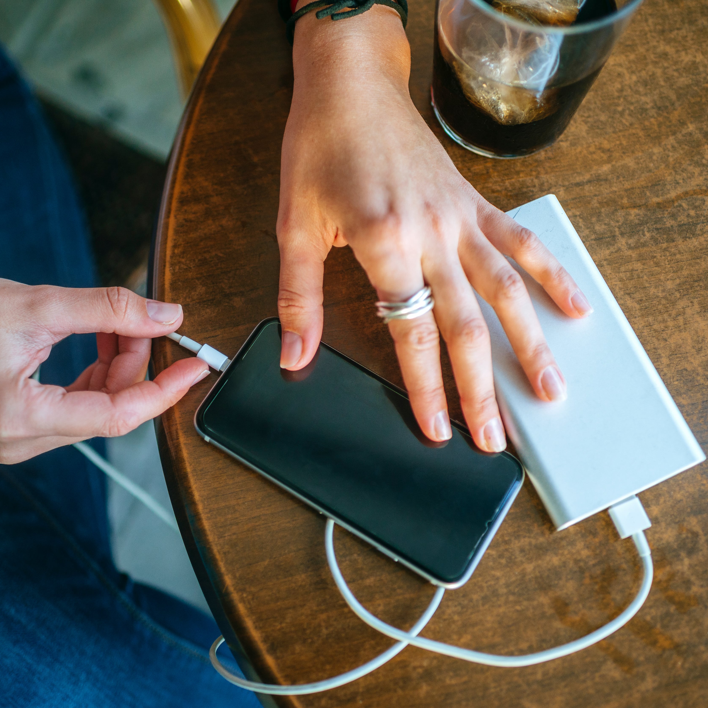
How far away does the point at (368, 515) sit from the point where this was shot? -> 12.0 inches.
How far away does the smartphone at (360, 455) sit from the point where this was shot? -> 12.5 inches.
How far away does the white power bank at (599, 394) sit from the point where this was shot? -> 11.9 inches.
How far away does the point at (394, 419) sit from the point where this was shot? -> 12.7 inches.
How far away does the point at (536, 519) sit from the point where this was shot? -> 12.2 inches.
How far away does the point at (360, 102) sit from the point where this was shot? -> 13.4 inches.
